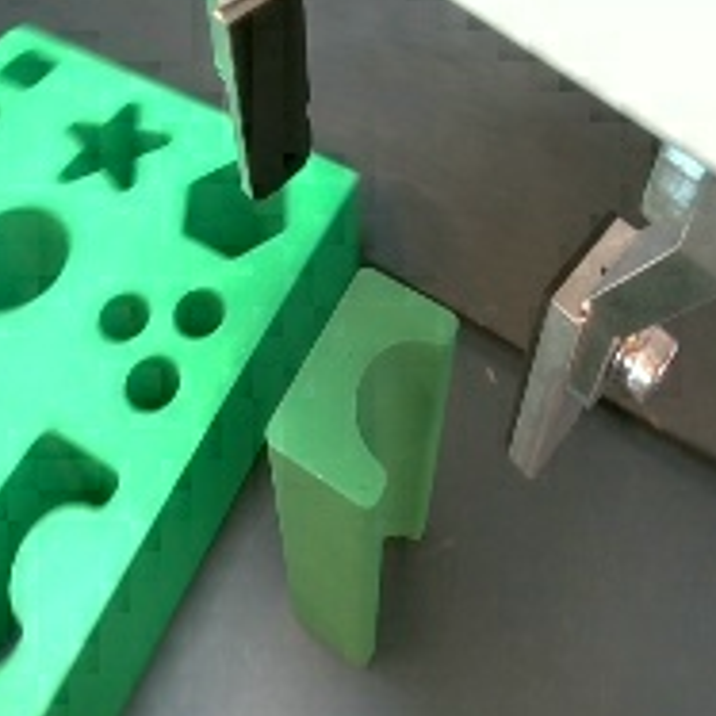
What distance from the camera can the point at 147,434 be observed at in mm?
226

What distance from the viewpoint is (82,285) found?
0.862 feet

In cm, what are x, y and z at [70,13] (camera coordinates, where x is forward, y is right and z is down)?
(39.8, -18.8, -16.9)

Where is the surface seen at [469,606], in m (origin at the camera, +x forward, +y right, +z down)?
(0.246, 0.047, 0.078)

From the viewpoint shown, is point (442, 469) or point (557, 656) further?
point (442, 469)

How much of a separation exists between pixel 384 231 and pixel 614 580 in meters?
0.172

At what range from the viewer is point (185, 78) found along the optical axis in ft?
1.210

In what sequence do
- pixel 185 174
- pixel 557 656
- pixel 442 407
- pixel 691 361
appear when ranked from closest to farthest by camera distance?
pixel 442 407
pixel 557 656
pixel 691 361
pixel 185 174

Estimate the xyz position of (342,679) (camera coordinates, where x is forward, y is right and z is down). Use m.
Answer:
(0.232, -0.006, 0.096)

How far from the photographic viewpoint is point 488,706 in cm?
22.7

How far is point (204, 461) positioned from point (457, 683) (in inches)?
4.70

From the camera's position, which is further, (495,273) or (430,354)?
(495,273)

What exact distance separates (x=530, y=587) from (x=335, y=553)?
109mm

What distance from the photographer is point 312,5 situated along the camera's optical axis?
333 mm

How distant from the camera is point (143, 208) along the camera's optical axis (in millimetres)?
286

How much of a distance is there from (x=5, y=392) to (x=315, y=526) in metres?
0.141

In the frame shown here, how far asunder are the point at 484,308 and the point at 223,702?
0.186 metres

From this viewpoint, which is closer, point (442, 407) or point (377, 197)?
point (442, 407)

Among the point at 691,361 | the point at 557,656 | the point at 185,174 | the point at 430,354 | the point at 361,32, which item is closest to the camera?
the point at 430,354

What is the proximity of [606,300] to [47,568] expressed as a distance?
0.614 ft

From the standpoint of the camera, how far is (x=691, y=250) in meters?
0.091

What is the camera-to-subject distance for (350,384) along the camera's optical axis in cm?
17.6

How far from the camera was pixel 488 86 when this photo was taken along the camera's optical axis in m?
0.299
